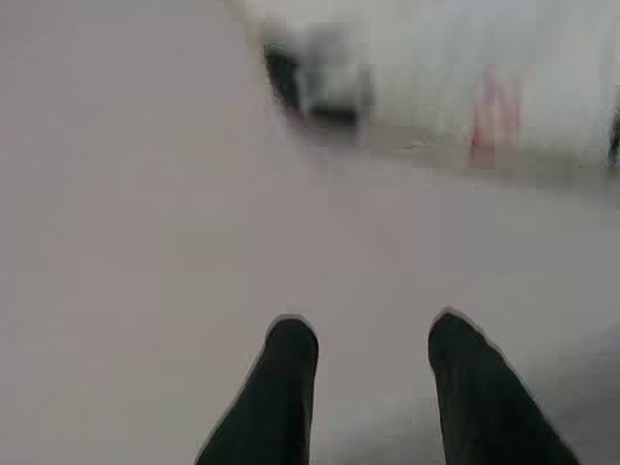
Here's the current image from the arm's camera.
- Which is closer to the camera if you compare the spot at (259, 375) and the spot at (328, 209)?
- The spot at (259, 375)
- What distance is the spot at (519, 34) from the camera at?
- Around 0.423 m
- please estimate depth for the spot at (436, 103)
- Around 0.438 m
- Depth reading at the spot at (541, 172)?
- Around 0.425 m
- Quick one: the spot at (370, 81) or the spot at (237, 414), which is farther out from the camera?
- The spot at (370, 81)
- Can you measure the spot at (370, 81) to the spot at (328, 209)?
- Around 0.114 m
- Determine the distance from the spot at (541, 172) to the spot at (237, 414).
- Around 0.410 m
